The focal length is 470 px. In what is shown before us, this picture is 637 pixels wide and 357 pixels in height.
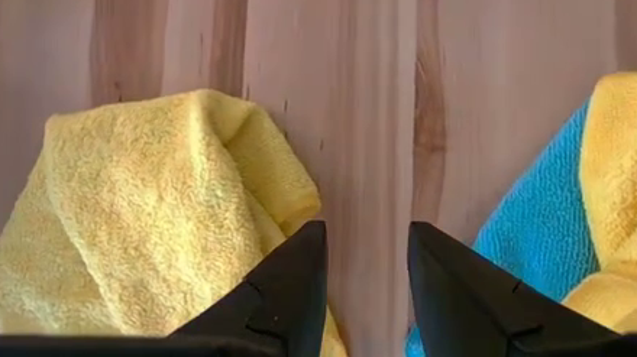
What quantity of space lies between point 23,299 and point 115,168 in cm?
8.3

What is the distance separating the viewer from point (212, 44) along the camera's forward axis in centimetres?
24.5

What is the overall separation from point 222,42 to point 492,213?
6.26 inches

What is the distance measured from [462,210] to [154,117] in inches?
6.01

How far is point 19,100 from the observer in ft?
0.85

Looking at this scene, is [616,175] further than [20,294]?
No

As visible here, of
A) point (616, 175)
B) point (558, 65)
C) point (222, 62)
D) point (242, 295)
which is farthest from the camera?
point (222, 62)

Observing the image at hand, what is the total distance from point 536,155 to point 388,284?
0.304 feet

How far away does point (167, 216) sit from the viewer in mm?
207

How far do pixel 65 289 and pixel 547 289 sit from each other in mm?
220

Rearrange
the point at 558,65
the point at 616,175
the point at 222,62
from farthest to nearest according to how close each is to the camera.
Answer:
the point at 222,62 > the point at 558,65 > the point at 616,175

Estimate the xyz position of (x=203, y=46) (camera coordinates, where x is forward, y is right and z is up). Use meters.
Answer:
(0.246, -0.060, 0.069)

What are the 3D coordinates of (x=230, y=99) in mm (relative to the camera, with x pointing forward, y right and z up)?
(230, -43, 39)

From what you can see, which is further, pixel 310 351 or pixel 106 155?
pixel 106 155

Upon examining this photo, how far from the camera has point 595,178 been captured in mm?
177

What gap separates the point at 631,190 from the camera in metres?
0.17

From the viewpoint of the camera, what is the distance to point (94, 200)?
21.8 cm

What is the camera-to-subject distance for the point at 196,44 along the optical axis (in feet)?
0.81

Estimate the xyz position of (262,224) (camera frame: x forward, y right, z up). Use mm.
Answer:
(213, -25, -21)

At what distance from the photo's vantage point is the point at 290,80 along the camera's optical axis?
0.24m

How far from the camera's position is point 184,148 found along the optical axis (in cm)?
20.9

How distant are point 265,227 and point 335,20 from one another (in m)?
0.11
